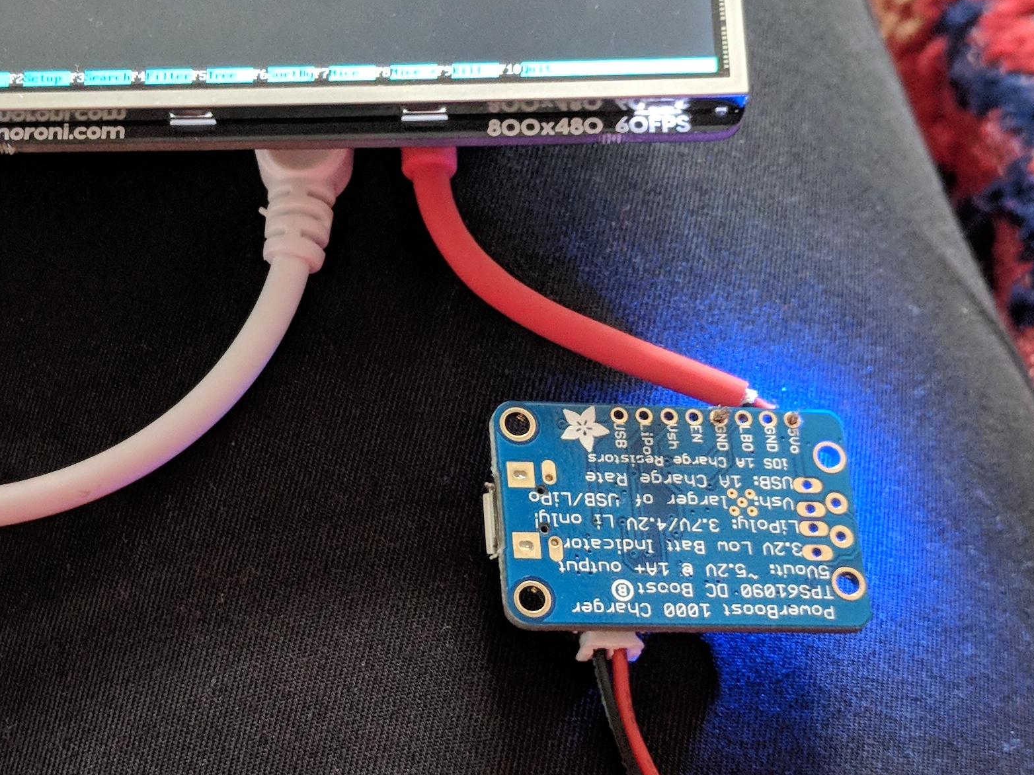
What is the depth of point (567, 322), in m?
0.21
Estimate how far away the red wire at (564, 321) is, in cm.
21.6
